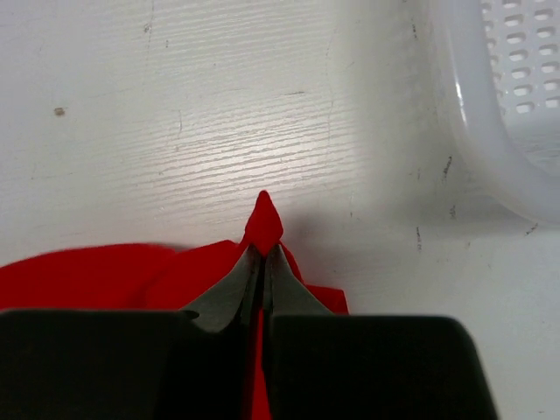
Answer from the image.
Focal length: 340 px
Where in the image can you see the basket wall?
490,131
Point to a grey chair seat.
No grey chair seat visible.
